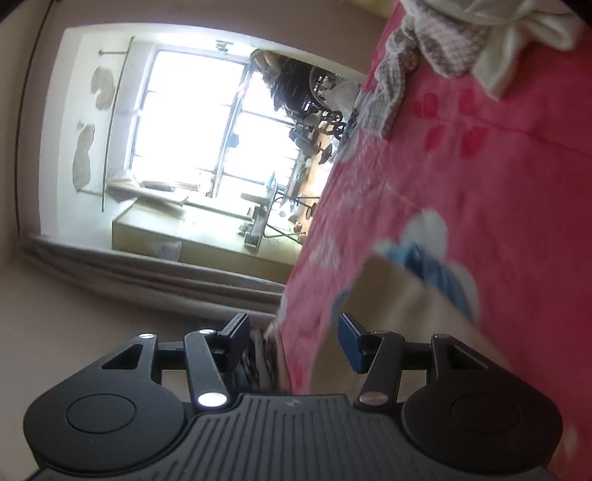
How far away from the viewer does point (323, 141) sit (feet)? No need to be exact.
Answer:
roughly 7 ft
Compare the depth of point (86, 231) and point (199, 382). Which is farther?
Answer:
point (86, 231)
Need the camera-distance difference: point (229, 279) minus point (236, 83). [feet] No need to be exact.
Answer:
roughly -2 ft
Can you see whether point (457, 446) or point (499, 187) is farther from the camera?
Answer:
point (499, 187)
